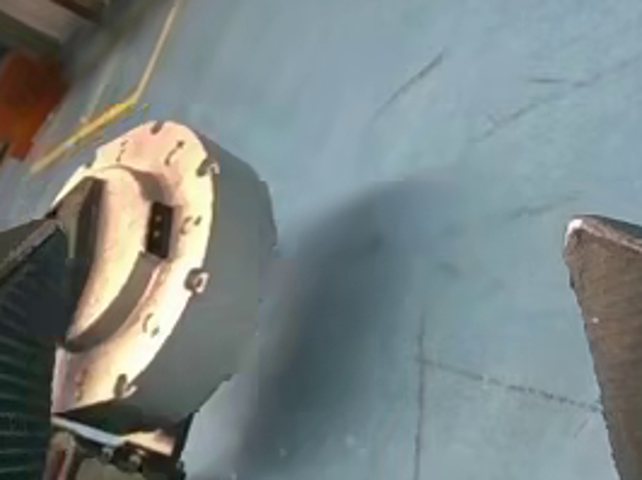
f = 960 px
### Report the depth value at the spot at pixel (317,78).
40.1cm.

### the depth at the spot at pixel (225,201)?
27.7cm.

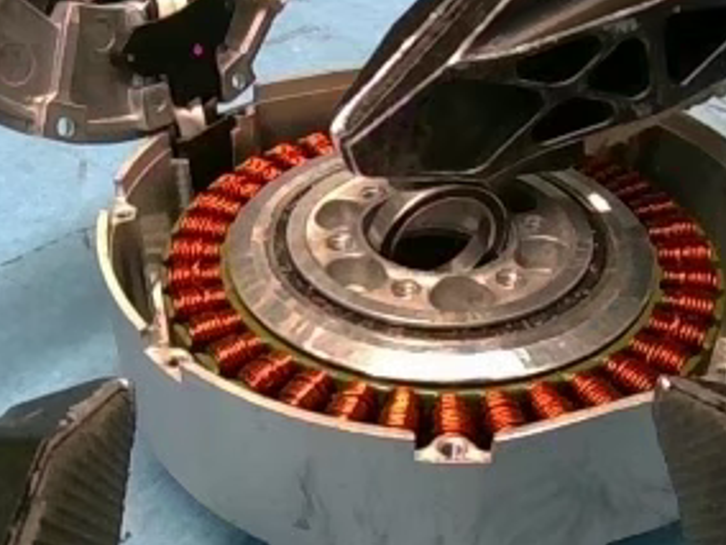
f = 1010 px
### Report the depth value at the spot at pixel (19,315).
17.4cm.

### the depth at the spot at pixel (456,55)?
12.7cm.

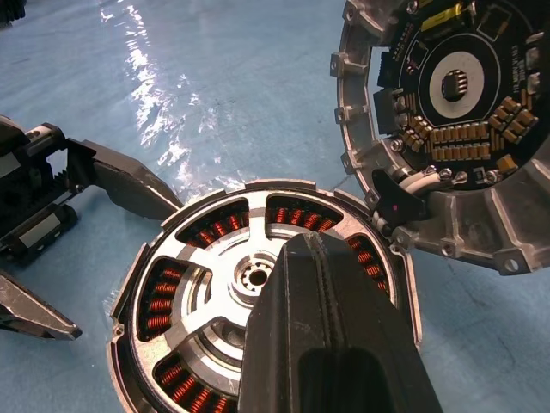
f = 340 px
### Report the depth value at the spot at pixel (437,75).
9.0cm.

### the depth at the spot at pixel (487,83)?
7.9cm.

